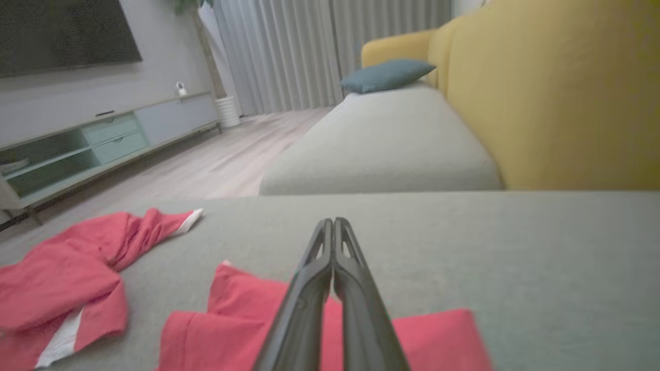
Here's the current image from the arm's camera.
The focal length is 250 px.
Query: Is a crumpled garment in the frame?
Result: Yes.
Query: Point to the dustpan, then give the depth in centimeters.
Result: Not in the image.
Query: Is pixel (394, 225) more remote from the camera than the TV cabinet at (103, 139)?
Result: No.
